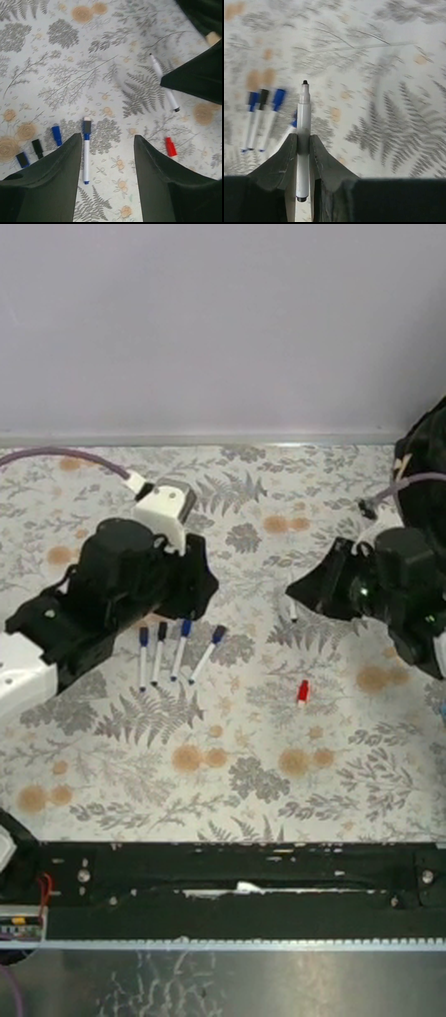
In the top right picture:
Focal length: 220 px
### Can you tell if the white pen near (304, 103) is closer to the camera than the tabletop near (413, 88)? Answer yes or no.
yes

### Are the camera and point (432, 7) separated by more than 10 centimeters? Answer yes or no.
yes

